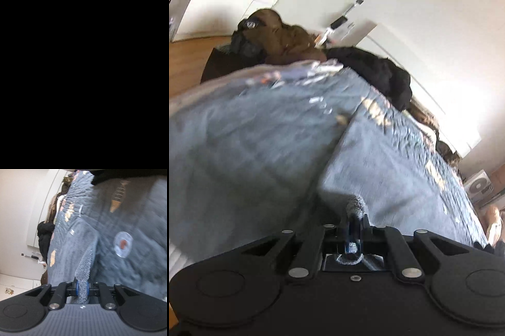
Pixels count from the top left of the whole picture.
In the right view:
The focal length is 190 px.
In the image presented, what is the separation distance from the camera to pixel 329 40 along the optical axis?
1583 mm

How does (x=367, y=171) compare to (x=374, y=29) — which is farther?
(x=374, y=29)

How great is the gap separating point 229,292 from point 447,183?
1.369 m

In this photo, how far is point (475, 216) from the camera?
122.0cm

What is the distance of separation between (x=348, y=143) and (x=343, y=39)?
1.694 m

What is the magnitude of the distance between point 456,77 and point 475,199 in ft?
4.701

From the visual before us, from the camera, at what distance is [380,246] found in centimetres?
9.6

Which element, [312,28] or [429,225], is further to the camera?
[312,28]

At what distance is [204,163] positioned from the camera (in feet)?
0.724

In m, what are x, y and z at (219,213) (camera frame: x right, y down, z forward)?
(-0.149, 0.056, 0.205)

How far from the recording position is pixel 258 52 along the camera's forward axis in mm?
775

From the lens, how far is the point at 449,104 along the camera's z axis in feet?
5.518

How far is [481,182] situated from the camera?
69.80 inches

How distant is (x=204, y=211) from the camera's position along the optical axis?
192 mm

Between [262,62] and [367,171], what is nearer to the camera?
[367,171]

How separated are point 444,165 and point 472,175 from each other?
30.98 inches

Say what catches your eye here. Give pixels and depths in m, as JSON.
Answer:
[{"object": "fluffy grey-blue fleece garment", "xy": [391, 165], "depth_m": 0.591}, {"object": "brown jacket", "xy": [289, 43], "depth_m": 0.886}]

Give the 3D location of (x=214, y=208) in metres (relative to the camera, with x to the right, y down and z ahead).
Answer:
(-0.155, 0.049, 0.205)
